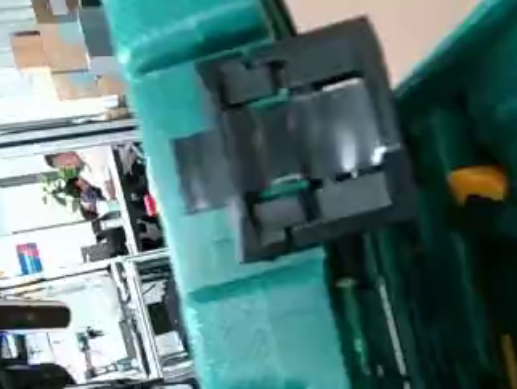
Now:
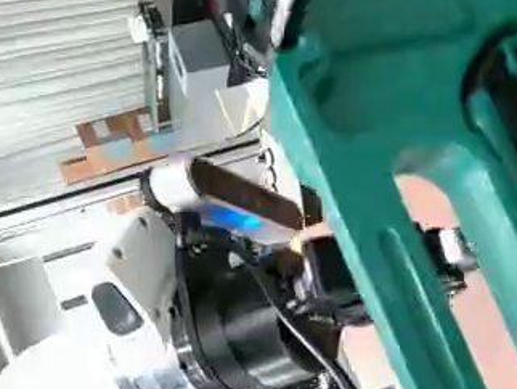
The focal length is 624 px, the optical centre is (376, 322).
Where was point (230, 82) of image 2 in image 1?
hidden
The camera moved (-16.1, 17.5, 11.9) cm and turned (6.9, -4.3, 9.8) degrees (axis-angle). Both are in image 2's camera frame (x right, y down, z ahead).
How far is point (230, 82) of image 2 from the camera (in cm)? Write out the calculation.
Match in image 1: hidden, so can't triangulate
Estimated depth ≈ 108.1 cm
